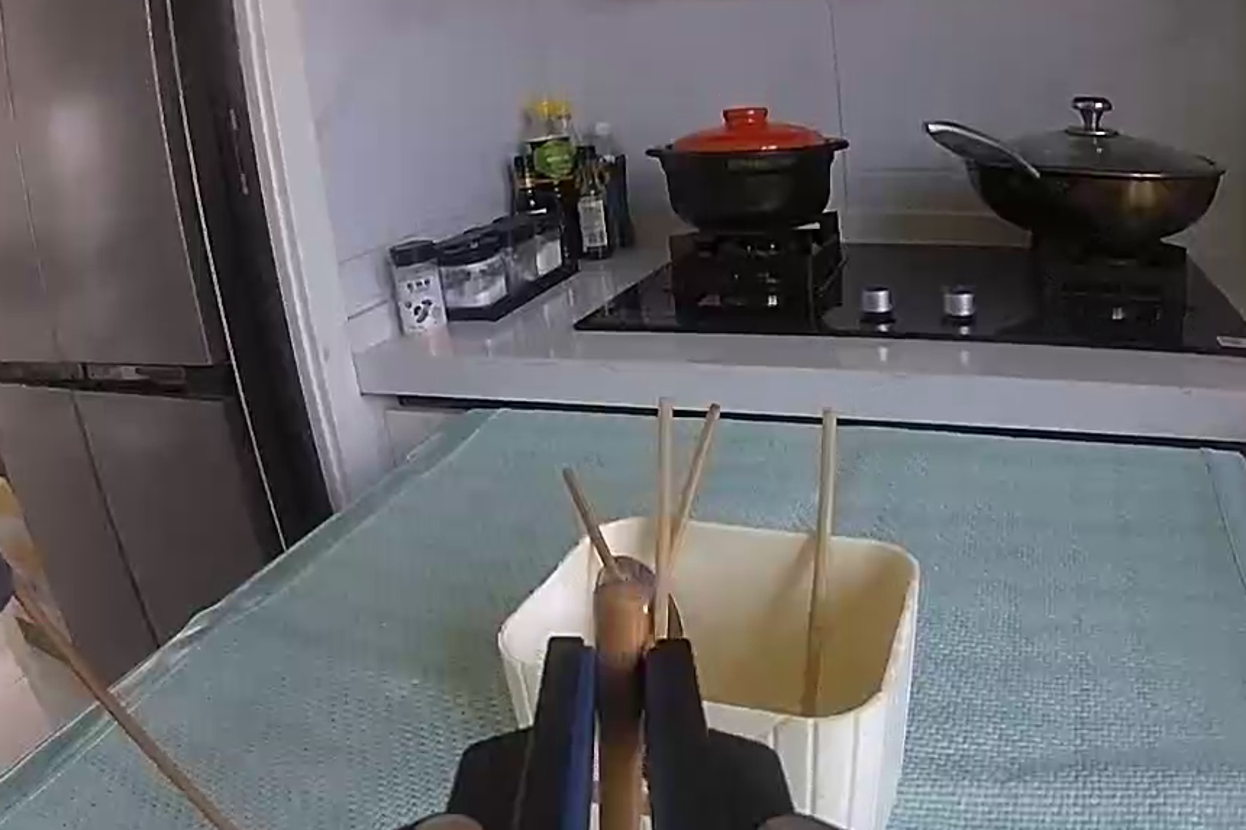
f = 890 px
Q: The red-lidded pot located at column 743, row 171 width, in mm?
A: Approx. 205 millimeters
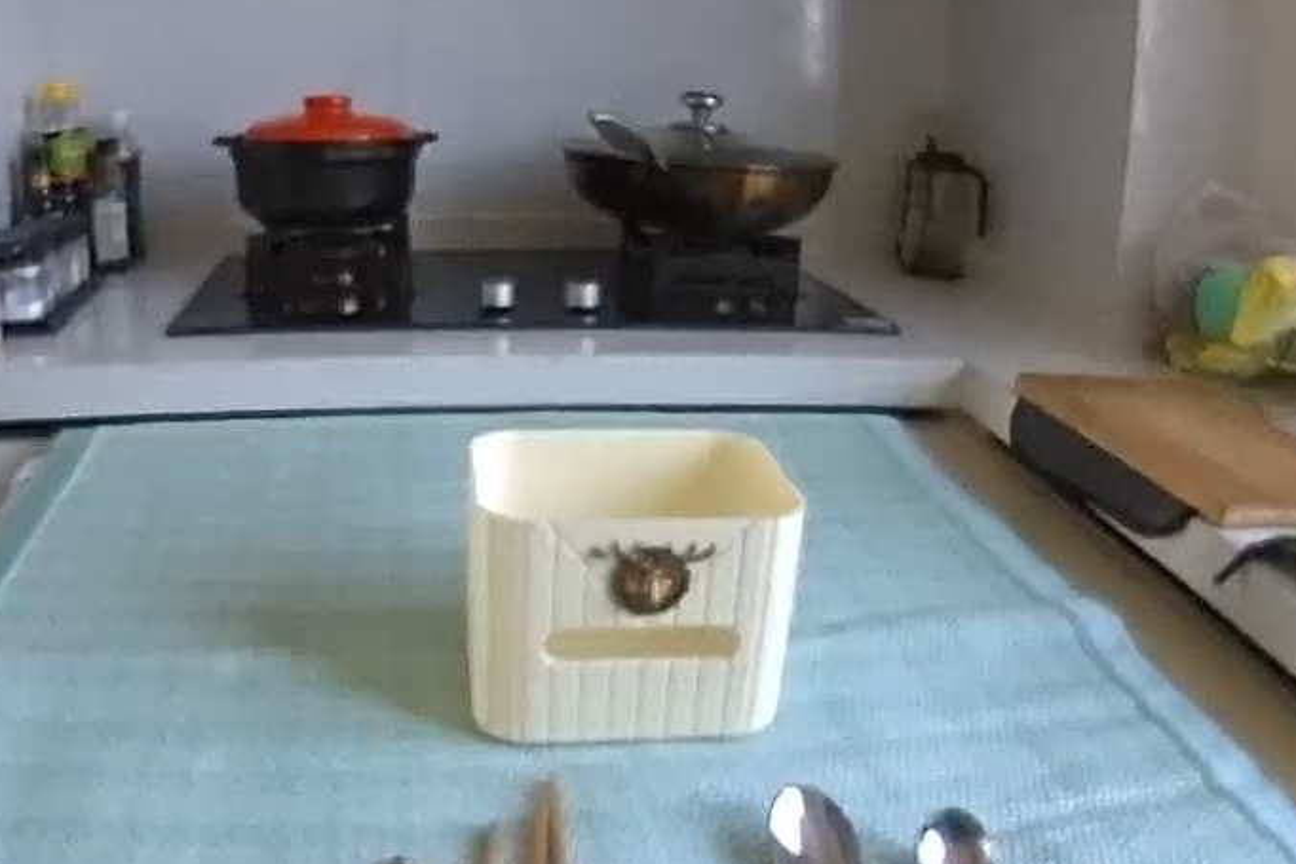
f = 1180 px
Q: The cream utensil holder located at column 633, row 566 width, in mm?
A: Approx. 158 millimeters
